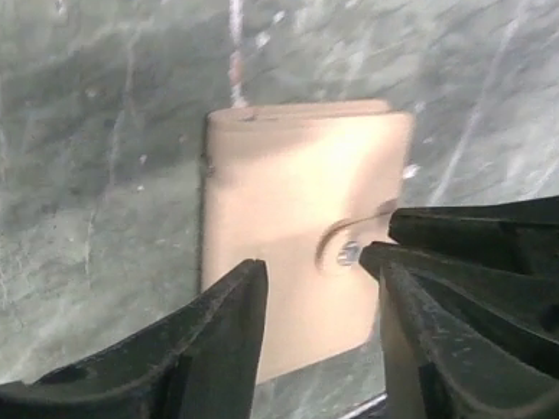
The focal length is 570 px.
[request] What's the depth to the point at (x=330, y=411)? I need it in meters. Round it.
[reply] Its depth is about 0.29 m.
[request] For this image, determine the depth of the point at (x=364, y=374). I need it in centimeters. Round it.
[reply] Approximately 29 cm.
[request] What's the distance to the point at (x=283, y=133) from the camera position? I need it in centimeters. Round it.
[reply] It's about 18 cm away.
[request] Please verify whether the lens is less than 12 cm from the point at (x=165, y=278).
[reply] No
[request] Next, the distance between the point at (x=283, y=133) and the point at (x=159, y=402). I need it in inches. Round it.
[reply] The distance is about 5 in.
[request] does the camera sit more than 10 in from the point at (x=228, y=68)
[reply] No
